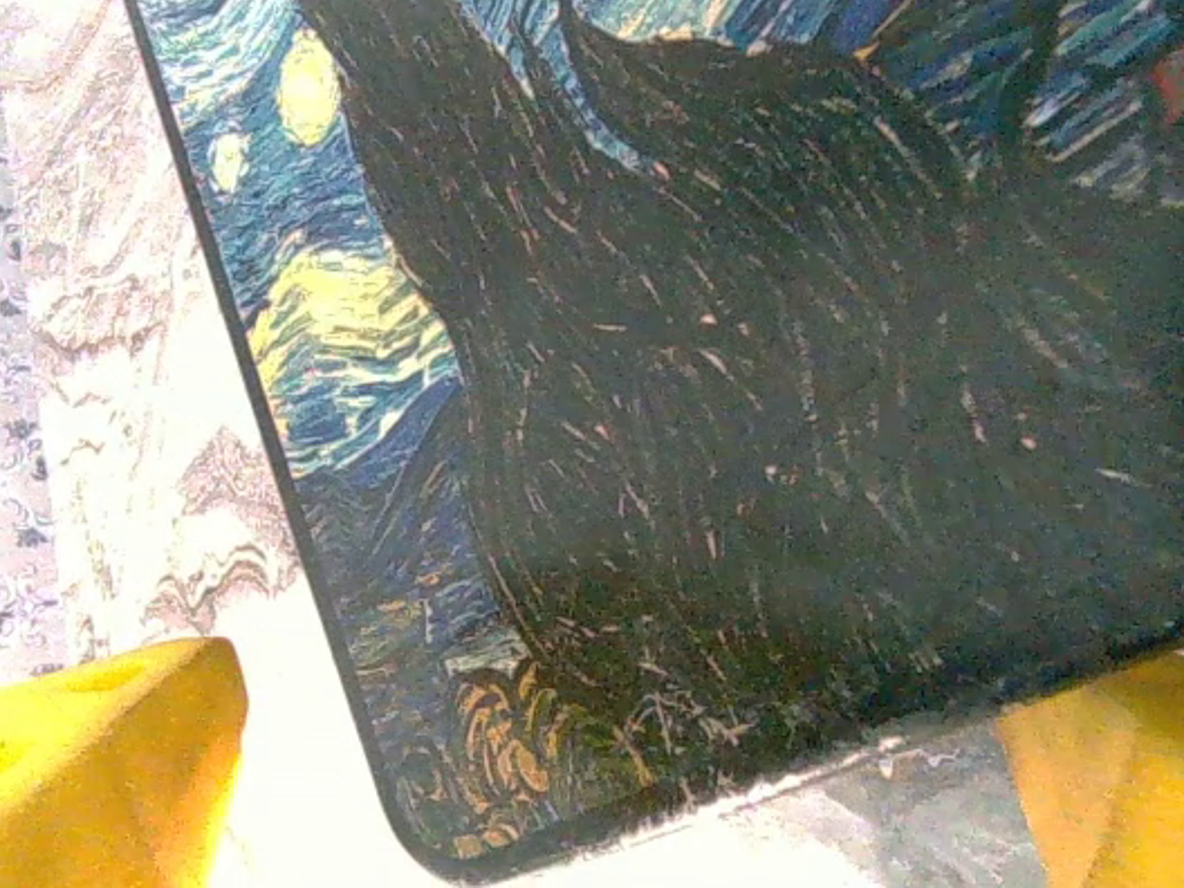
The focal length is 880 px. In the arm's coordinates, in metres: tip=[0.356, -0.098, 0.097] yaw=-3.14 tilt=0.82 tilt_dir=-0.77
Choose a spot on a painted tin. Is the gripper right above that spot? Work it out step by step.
Painted tin: pixel (772, 373)
Where the gripper would land: (615, 682)
Gap right in the picture: about 0.023 m
Gap up in the picture: about 0.032 m
Picture right, in the arm's axes = (cos(yaw), sin(yaw)) = (cos(-3.14), sin(-3.14)) = (-1.000, -0.002)
Picture up, in the arm's axes = (-sin(yaw), cos(yaw)) = (0.002, -1.000)
Move = gap right * picture right + gap up * picture up = 0.023 * (-1.000, -0.002) + 0.032 * (0.002, -1.000) = (-0.023, -0.032) m
Target = tip + move = (0.356, -0.098) + (-0.023, -0.032) = (0.333, -0.130) m
Length of the move = sqrt((-0.023)^2 + (-0.032)^2) = 0.039 m
Lined up (within 0.02 m)? 0.039 >= 0.02, so no
